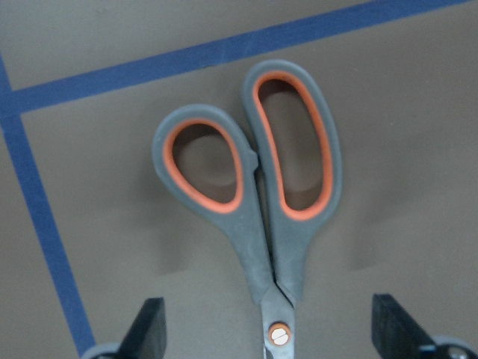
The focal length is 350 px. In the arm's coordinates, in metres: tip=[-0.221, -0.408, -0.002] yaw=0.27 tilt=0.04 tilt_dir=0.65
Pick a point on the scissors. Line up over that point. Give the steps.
Scissors: at (276, 280)
Going straight down, the gripper lands at: (266, 305)
Offset right in the image ≈ 0.004 m
Offset up in the image ≈ 0.012 m
Image right, in the arm's axes = (cos(yaw), sin(yaw)) = (cos(0.27), sin(0.27)) = (0.964, 0.267)
Image up, in the arm's axes = (-sin(yaw), cos(yaw)) = (-0.267, 0.964)
Move = offset right * image right + offset up * image up = 0.004 * (0.964, 0.267) + 0.012 * (-0.267, 0.964) = (0.001, 0.013) m
Target = tip + move = (-0.221, -0.408) + (0.001, 0.013) = (-0.220, -0.395) m
Distance to move = sqrt(0.001^2 + 0.013^2) = 0.013 m
Lined up before moving (within 0.02 m)? 0.013 < 0.02, so yes
